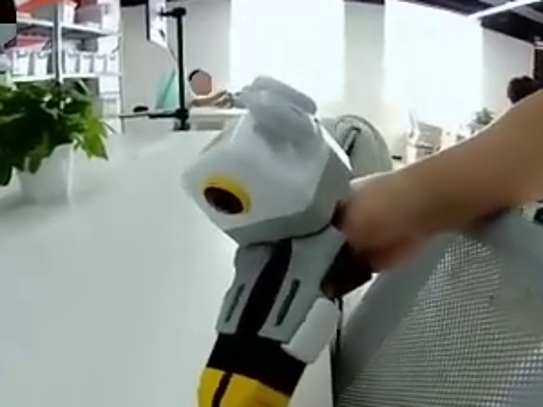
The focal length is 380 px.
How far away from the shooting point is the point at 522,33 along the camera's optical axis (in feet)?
16.279

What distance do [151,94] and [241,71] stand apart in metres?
1.377

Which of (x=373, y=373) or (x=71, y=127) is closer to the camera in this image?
(x=373, y=373)

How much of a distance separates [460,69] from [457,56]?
0.209 metres

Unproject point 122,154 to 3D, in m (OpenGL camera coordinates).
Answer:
(-0.534, 0.193, -1.315)

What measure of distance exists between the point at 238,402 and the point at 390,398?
0.545 ft

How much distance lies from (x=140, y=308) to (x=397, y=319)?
0.271 metres

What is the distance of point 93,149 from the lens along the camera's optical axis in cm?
76.2

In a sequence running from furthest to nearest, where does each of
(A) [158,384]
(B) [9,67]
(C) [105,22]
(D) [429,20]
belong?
1. (D) [429,20]
2. (C) [105,22]
3. (B) [9,67]
4. (A) [158,384]

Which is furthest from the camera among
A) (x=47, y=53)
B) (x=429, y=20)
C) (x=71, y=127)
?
(x=429, y=20)

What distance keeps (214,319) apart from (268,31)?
5715mm

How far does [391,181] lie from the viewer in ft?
0.764

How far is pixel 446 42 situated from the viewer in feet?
17.116

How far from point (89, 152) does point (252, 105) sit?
29.11 inches

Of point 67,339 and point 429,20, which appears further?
point 429,20

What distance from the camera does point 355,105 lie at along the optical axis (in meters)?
5.589

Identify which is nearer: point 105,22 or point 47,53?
point 47,53

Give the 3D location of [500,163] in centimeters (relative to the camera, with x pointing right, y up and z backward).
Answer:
(16.3, 3.6, -23.8)

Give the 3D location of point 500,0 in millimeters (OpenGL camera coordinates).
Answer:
(3224, 3034, -4159)

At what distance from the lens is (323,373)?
0.311 metres

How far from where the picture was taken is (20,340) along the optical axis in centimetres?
31.6

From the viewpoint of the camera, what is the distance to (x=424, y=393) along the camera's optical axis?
0.242 meters

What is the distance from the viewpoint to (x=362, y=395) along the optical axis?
296 millimetres
